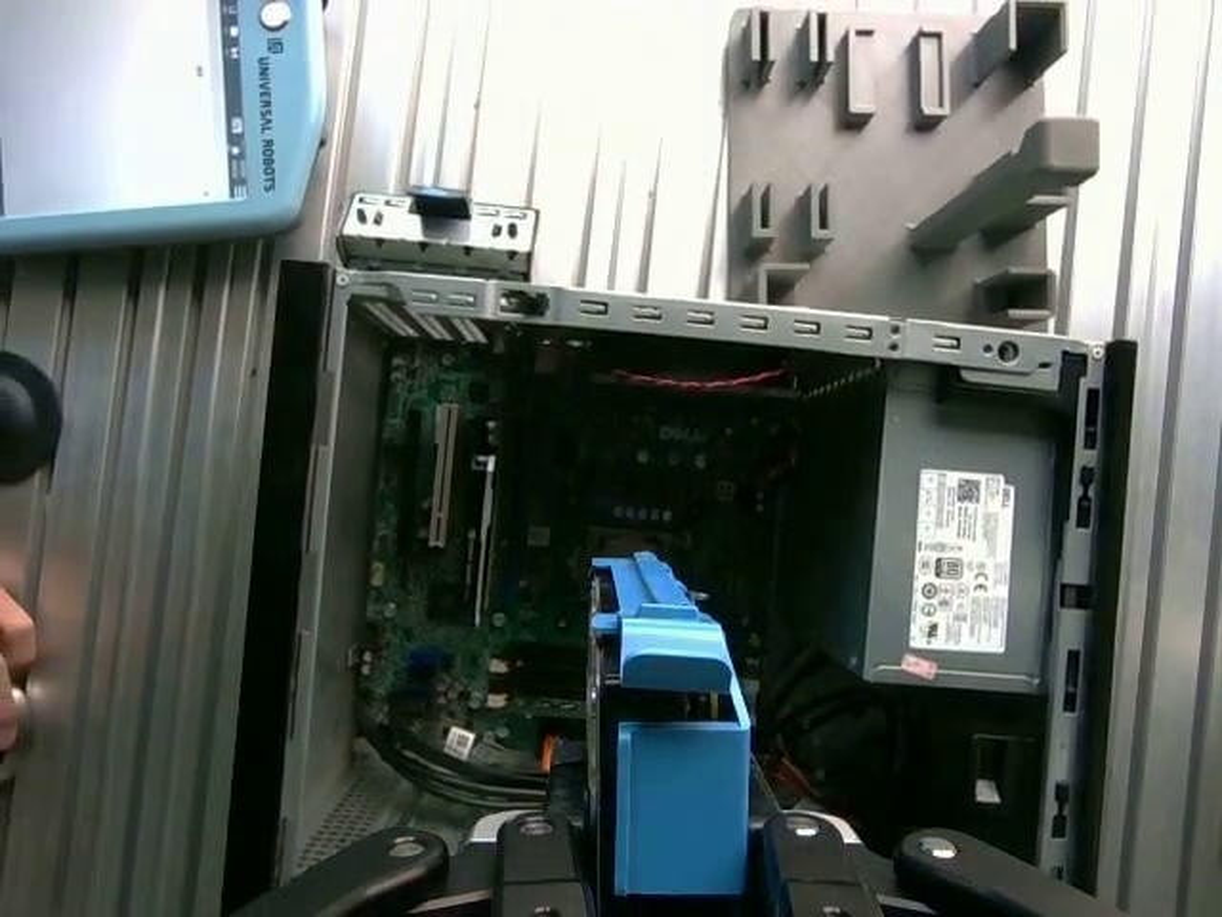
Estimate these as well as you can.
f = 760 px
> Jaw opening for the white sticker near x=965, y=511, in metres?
about 0.042m
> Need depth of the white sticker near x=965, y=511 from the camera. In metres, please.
about 0.326m
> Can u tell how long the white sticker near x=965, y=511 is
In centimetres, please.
about 7.8cm
